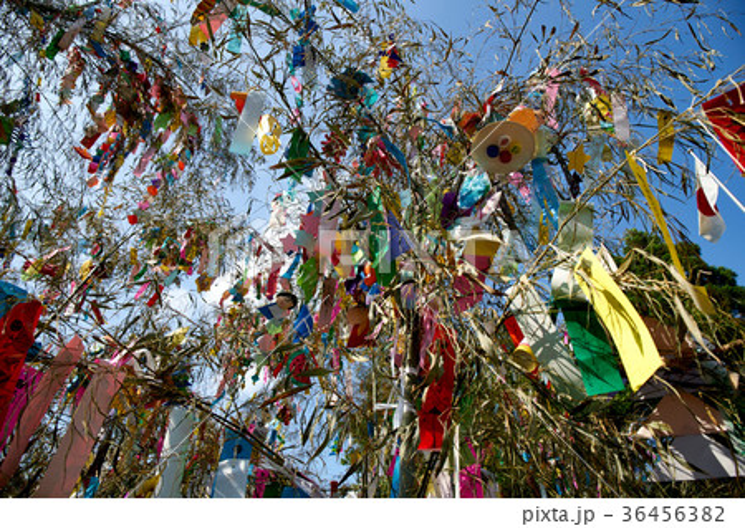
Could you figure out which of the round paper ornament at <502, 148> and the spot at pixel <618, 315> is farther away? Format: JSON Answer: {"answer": "round paper ornament at <502, 148>"}
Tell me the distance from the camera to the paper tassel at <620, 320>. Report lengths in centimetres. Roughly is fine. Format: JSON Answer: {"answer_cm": 63}
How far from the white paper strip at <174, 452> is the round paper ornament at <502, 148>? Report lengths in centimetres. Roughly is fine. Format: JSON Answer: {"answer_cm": 77}
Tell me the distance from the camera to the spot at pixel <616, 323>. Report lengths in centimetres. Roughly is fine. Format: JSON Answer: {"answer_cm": 63}
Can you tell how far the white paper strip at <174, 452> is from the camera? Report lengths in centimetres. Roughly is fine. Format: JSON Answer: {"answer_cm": 87}
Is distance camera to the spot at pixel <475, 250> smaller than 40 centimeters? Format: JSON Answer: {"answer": false}
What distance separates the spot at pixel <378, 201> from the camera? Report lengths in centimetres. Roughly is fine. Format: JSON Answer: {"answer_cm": 89}
